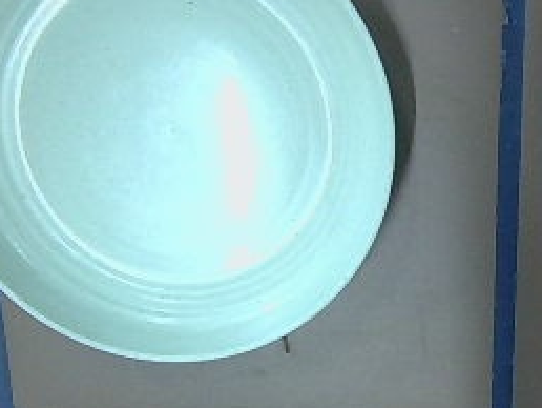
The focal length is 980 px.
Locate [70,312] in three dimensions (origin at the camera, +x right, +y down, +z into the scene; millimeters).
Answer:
(-87, 48, 453)

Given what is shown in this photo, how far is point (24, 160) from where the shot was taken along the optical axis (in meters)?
0.46

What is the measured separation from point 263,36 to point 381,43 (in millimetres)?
50

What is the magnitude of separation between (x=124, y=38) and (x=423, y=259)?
160 mm

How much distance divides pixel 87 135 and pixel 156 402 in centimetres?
13.2

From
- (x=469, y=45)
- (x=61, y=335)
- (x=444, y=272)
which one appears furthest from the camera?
(x=61, y=335)

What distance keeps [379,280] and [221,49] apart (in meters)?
0.12

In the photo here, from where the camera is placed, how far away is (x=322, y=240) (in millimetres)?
431

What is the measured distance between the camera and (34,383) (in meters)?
0.49

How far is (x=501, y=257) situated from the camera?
432 mm

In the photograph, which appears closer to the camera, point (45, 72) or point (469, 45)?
point (469, 45)

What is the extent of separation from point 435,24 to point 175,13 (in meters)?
0.11

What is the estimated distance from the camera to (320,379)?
0.46 metres

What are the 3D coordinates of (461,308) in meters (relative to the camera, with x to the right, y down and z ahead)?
(0.086, 0.048, 0.442)

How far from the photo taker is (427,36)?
415 millimetres

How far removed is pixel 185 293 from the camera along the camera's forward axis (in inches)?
17.88

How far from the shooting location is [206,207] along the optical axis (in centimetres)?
44.6

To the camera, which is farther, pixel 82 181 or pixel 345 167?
pixel 82 181

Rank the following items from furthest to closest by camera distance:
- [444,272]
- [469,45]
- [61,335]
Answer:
[61,335], [444,272], [469,45]

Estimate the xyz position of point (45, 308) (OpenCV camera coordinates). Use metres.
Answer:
(-0.097, 0.046, 0.451)

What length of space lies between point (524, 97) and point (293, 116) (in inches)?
3.93

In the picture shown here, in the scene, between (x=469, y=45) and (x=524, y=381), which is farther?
(x=524, y=381)

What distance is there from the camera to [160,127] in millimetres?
442
